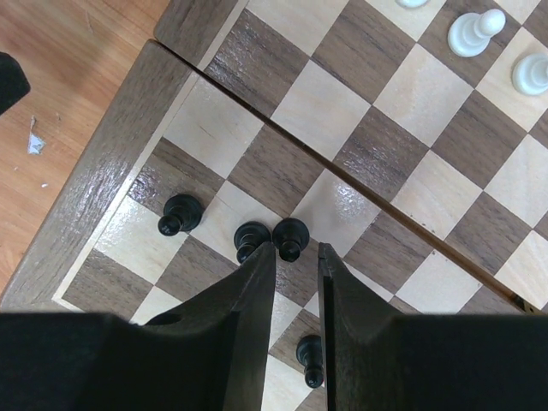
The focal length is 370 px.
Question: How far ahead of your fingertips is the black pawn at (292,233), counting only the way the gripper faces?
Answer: roughly 0.3 inches

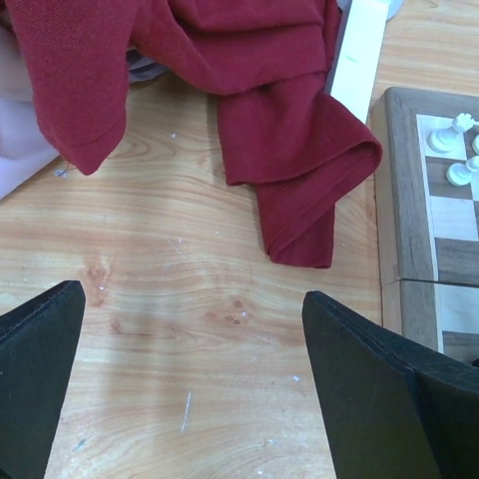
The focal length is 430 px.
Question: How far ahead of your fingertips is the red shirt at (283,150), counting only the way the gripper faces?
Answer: roughly 5.9 inches

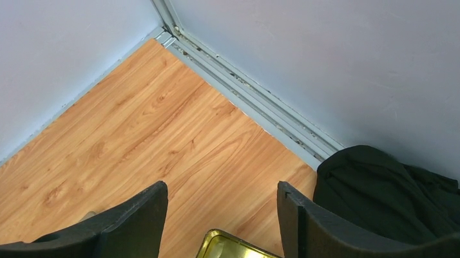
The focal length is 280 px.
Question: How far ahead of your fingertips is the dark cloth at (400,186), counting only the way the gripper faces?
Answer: roughly 3.6 inches

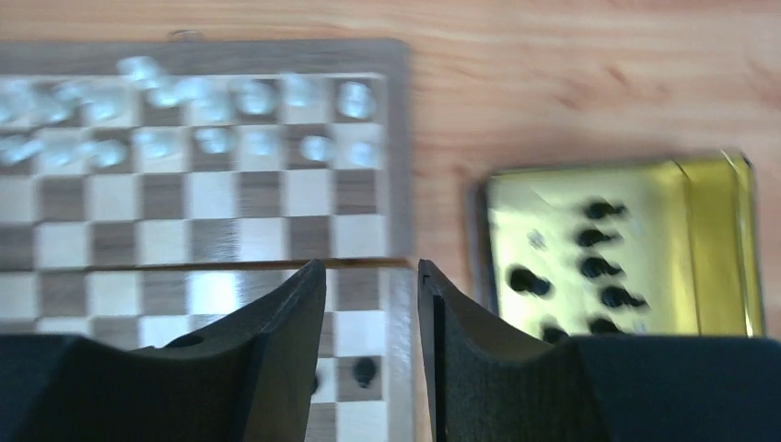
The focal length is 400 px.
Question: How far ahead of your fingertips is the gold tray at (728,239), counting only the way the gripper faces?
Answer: roughly 3.1 inches

